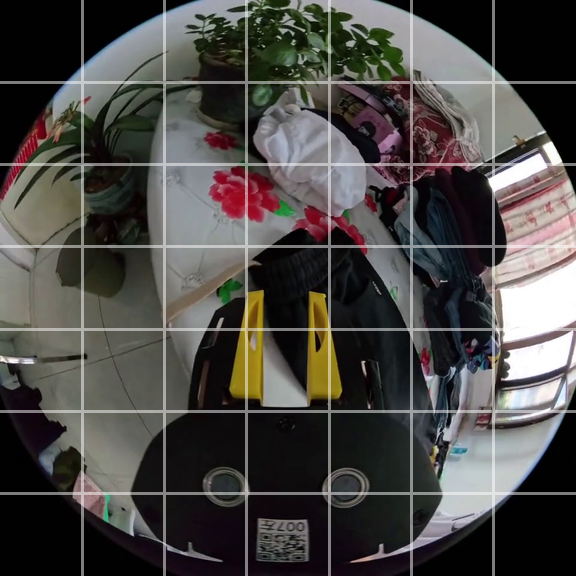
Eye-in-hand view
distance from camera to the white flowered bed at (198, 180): 25.8 cm
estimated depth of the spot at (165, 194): 22.8 cm
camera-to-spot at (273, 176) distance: 30.7 cm
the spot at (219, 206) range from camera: 27.2 cm
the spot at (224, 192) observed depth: 28.3 cm
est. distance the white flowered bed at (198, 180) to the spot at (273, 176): 15.6 cm
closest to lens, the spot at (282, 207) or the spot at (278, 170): the spot at (278, 170)
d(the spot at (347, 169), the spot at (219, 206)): 28.3 cm
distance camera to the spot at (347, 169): 30.5 cm
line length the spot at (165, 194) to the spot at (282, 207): 24.2 cm
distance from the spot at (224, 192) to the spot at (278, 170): 11.7 cm
